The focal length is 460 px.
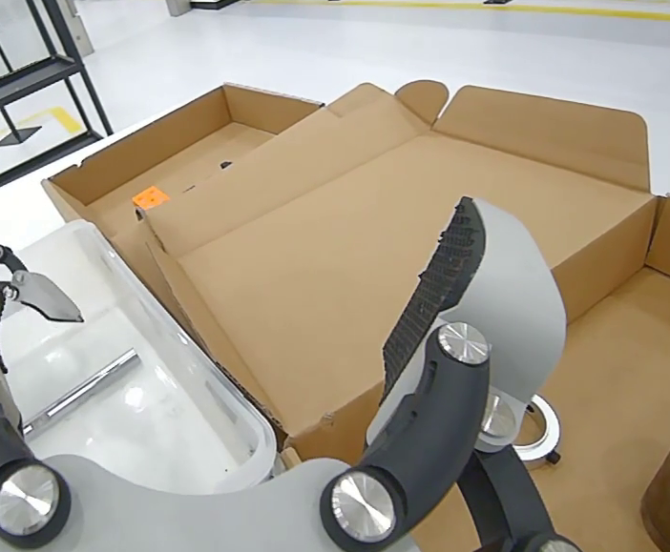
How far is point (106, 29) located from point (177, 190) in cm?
450.8

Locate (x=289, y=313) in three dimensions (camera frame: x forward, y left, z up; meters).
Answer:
(0.336, 0.035, -0.029)

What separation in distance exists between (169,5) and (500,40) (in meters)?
3.38

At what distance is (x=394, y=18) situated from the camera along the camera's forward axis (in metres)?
2.81

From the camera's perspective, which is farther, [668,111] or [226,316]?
[668,111]

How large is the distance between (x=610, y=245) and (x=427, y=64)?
2151 mm

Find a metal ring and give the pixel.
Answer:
(536, 430)

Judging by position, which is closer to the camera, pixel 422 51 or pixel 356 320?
pixel 356 320

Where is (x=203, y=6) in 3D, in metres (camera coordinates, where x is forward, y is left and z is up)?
(4.022, 1.243, 2.589)

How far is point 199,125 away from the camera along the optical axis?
2.147 feet

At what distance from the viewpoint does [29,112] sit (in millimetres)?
2586

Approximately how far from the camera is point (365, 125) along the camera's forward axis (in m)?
0.50

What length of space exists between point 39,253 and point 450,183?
0.37 m

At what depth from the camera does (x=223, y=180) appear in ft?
1.47

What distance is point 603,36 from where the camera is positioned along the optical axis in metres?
2.17

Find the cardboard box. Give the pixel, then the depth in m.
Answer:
[413,235], 0.378 m

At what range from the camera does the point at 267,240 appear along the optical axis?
0.40 meters

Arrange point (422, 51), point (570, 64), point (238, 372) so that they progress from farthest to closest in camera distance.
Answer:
1. point (422, 51)
2. point (570, 64)
3. point (238, 372)

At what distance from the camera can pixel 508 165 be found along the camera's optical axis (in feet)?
1.40
